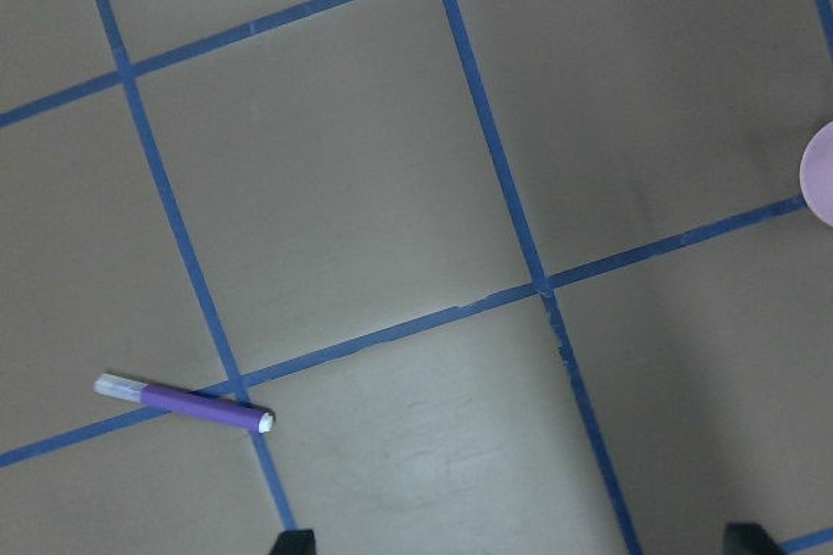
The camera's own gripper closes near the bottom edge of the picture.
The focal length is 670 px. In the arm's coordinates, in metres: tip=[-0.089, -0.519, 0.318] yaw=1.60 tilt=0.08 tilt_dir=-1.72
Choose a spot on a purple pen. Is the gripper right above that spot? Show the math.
Purple pen: at (228, 413)
Spot straight below the gripper: (518, 340)
Offset right in the image ≈ -0.214 m
Offset up in the image ≈ -0.053 m
Image right, in the arm's axes = (cos(yaw), sin(yaw)) = (cos(1.60), sin(1.60)) = (-0.029, 1.000)
Image up, in the arm's axes = (-sin(yaw), cos(yaw)) = (-1.000, -0.029)
Move = offset right × image right + offset up × image up = -0.214 × (-0.029, 1.000) + (-0.053) × (-1.000, -0.029) = (0.059, -0.212) m
Goal = tip + move = (-0.089, -0.519) + (0.059, -0.212) = (-0.030, -0.731) m
Distance to move = √(0.059² + (-0.212)²) = 0.220 m
Lined up (within 0.02 m)? 0.220 ≥ 0.02, so no
